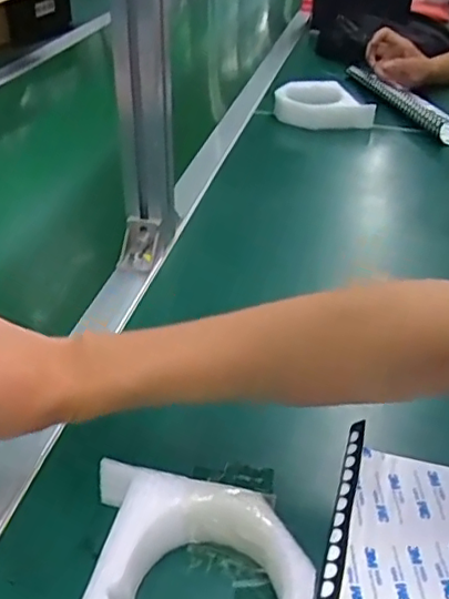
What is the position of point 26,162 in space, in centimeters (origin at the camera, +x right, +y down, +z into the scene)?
(-52.5, -36.3, 172.2)

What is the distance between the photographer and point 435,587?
0.382 m

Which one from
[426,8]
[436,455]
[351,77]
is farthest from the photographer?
[426,8]

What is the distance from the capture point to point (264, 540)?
0.381 metres

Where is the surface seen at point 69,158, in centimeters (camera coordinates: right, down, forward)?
(-41.7, -38.1, 174.5)

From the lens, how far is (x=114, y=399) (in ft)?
1.324

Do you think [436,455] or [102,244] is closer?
[436,455]

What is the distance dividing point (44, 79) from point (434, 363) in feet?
4.866

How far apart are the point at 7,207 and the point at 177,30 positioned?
4.056 feet

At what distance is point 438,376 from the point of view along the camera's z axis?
35.8 centimetres

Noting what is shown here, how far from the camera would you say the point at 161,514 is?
381 millimetres

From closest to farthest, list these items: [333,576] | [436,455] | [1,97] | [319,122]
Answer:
[333,576], [436,455], [319,122], [1,97]

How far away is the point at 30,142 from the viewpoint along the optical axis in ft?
5.549

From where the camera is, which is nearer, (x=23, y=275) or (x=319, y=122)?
(x=319, y=122)

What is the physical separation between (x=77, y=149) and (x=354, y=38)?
0.844 meters

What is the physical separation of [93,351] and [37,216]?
1486 mm

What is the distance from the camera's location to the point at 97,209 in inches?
71.98

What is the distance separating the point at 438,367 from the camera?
35.6cm

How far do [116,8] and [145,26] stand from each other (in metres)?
0.028

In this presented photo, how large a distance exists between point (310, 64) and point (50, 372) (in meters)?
1.007

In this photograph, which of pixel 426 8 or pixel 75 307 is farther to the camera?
pixel 75 307

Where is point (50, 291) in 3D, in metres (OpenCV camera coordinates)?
(-0.513, -0.026, 1.930)

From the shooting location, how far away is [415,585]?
0.383m
